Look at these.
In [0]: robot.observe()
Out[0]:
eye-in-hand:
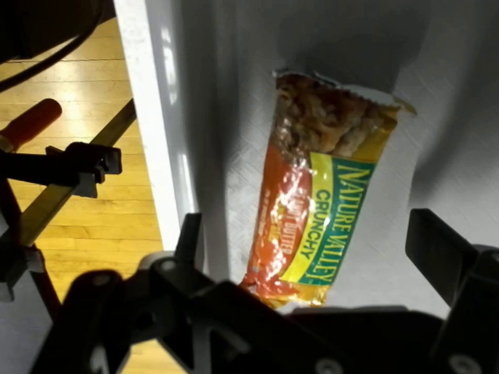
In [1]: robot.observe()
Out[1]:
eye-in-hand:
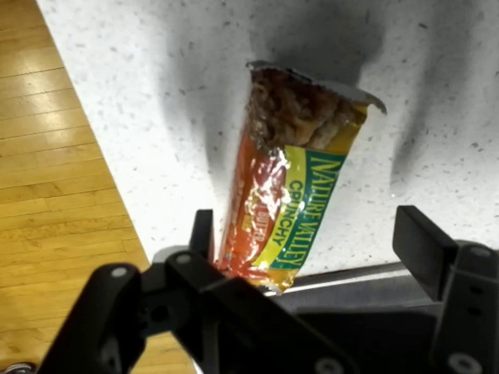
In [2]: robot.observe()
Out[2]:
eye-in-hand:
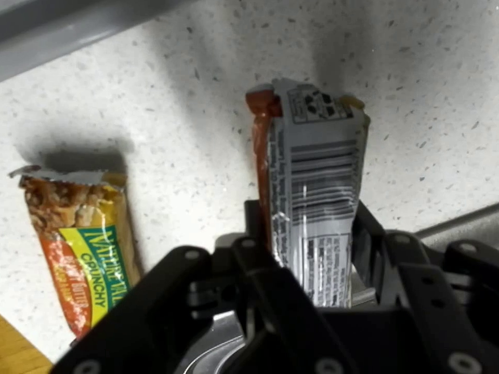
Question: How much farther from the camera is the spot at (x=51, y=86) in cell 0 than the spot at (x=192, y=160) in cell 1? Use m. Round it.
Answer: 0.91

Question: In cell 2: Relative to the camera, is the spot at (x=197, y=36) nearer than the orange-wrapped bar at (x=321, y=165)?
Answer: No

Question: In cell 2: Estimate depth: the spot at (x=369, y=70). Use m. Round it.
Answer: 0.18

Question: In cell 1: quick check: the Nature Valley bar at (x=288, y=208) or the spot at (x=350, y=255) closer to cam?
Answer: Nature Valley bar at (x=288, y=208)

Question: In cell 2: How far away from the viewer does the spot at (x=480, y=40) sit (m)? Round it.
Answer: 0.18

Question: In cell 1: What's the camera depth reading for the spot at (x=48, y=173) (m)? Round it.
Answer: 1.21

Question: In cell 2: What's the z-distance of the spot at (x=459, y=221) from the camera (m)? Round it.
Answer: 0.24

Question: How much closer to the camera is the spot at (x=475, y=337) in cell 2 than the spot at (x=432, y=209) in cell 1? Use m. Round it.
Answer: 0.12

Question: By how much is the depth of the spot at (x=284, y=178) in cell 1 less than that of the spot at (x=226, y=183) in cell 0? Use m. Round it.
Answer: 0.03

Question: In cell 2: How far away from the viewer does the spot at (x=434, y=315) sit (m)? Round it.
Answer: 0.08

